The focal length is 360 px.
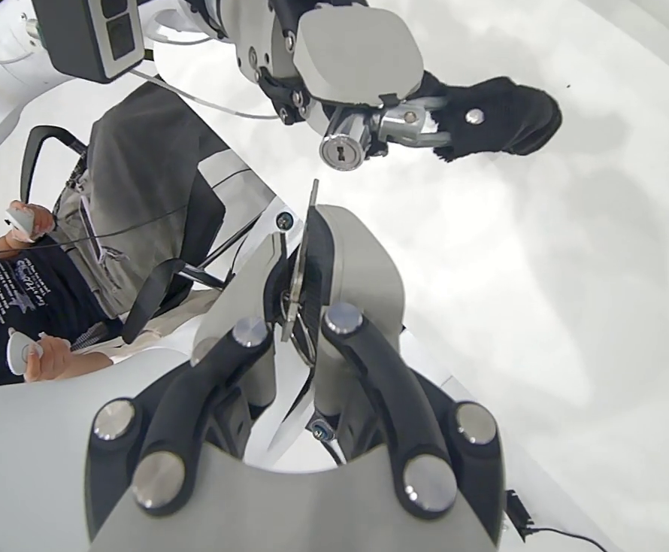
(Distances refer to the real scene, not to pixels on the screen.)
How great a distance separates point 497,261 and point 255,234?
0.65 meters

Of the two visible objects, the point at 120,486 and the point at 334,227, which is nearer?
the point at 120,486

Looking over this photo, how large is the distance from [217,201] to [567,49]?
71.4cm

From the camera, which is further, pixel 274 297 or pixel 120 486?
pixel 274 297

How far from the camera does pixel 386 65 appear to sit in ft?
0.47

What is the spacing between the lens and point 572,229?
1.174 ft

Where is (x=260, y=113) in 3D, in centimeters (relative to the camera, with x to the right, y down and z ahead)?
(-10.7, -22.8, 47.7)

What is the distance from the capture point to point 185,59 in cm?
50.6

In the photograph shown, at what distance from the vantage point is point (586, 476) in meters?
0.43

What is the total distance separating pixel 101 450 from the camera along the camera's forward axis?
67 mm

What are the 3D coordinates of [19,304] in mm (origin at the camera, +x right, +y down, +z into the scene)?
(-654, 65, 689)

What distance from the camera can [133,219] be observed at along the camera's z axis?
2.368 feet

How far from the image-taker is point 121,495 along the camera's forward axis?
0.203ft

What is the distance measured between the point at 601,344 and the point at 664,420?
97mm

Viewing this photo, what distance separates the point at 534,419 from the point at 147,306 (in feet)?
2.35

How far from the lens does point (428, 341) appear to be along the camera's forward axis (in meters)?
0.47

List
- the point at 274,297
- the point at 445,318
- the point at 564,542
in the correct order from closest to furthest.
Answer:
the point at 274,297 < the point at 445,318 < the point at 564,542

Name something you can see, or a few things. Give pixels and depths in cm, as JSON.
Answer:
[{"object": "keyhole", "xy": [341, 151], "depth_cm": 14.0}]
